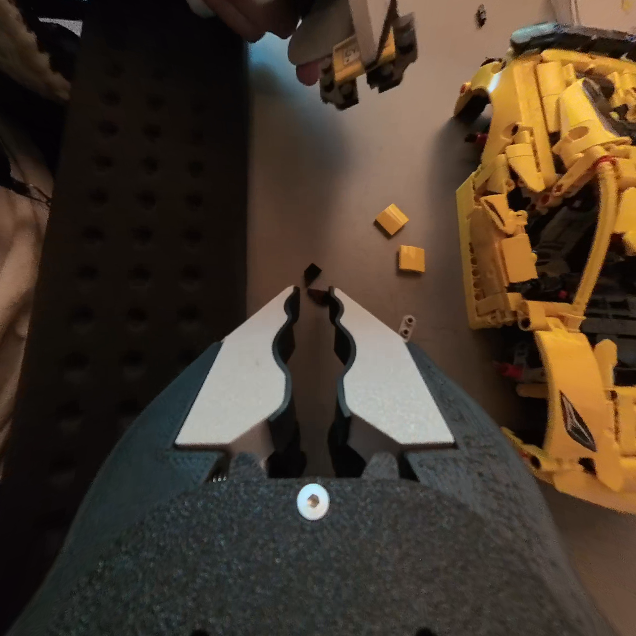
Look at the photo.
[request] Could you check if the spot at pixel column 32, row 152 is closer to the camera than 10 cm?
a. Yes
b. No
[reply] b
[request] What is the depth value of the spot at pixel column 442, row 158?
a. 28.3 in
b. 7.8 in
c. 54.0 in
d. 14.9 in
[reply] b
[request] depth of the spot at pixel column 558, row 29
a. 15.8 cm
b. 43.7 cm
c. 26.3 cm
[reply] a
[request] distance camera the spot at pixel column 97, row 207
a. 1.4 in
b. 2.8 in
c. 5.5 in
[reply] c
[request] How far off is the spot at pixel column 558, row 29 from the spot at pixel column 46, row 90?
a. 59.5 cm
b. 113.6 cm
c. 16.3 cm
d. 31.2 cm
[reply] d
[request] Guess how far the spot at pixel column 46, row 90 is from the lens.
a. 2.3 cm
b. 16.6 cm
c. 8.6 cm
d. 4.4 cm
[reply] b
